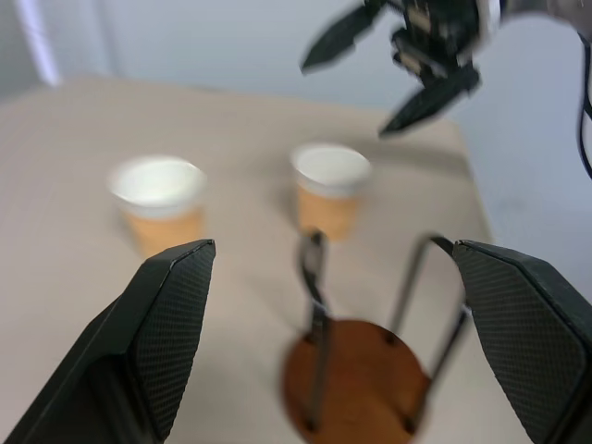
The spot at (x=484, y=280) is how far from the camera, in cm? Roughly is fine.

about 9 centimetres

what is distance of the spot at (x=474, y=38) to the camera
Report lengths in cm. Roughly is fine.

about 23 centimetres

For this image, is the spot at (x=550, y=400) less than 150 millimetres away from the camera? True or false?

true

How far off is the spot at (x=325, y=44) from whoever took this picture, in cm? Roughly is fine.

about 26 centimetres

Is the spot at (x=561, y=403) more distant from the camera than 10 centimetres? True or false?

false

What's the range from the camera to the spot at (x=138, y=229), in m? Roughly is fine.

about 0.31 metres

